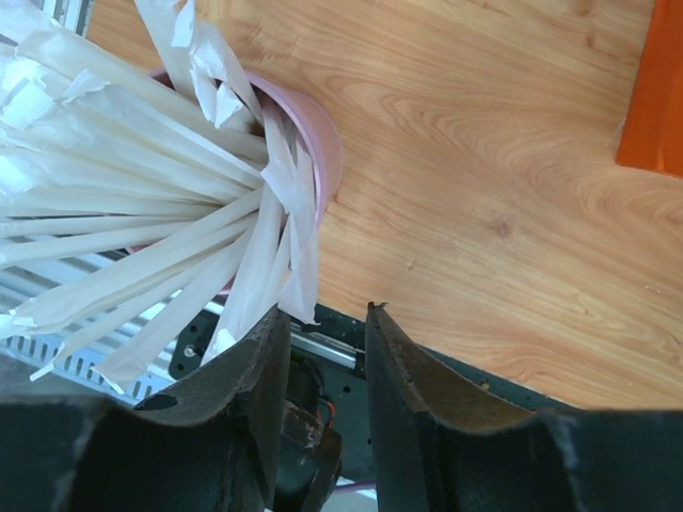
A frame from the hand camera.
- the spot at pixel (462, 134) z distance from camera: 343 millimetres
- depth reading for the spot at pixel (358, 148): 349 millimetres
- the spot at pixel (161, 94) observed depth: 157 millimetres
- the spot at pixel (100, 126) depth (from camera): 146 millimetres
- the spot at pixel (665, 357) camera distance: 382 millimetres
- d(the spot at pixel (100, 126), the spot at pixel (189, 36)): 46 millimetres
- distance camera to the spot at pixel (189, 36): 124 millimetres
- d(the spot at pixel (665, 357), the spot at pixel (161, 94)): 423 millimetres
